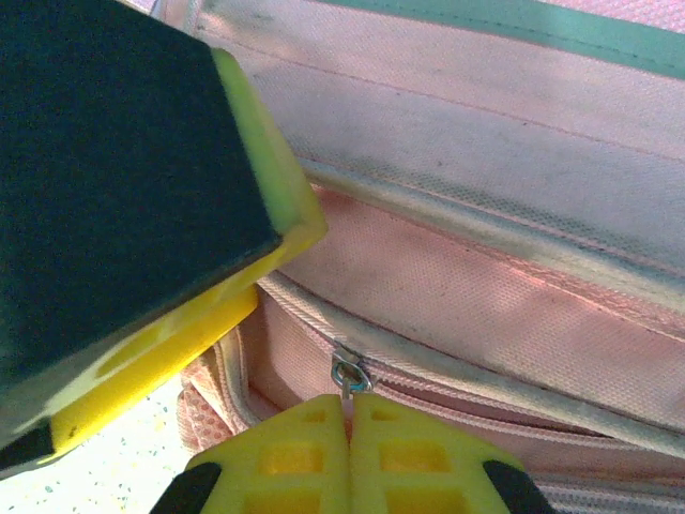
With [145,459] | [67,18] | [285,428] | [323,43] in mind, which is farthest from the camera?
[145,459]

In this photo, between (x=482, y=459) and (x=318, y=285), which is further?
(x=318, y=285)

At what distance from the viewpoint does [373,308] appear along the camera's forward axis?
11.8cm

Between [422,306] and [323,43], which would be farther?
[323,43]

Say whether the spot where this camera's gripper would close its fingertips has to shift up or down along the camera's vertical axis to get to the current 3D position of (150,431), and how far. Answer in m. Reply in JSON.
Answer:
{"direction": "down", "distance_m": 0.041}

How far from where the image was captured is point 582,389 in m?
0.10

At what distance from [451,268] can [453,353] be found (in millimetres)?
23

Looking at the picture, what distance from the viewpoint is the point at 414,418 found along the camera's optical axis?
0.256 ft

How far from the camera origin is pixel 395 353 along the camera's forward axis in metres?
0.11

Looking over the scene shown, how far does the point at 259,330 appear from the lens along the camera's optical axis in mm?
136

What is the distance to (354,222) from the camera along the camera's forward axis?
12.3 cm

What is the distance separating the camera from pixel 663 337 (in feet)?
0.34

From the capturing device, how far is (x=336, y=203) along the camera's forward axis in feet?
0.41

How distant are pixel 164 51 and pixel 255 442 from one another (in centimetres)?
6.3

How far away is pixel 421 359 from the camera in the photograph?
11.1cm

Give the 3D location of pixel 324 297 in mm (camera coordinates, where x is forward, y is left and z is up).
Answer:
(121, 6, -10)

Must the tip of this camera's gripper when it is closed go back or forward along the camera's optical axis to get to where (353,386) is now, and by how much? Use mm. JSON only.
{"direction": "forward", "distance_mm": 23}

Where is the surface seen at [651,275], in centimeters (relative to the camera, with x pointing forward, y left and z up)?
(9.8, -7.3, -0.3)

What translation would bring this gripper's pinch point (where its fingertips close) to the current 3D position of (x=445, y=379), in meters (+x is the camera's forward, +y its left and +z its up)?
(0.017, -0.025, 0.004)

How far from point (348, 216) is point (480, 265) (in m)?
0.04

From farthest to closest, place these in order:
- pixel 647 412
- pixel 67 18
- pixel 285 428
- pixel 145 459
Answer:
pixel 145 459 > pixel 647 412 > pixel 285 428 > pixel 67 18

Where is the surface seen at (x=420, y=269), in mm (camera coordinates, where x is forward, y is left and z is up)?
(118, -21, -2)

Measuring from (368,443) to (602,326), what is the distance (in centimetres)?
7.3

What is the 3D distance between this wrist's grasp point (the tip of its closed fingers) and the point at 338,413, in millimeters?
14

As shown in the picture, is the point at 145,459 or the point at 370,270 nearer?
the point at 370,270

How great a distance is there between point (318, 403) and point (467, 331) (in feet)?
0.15
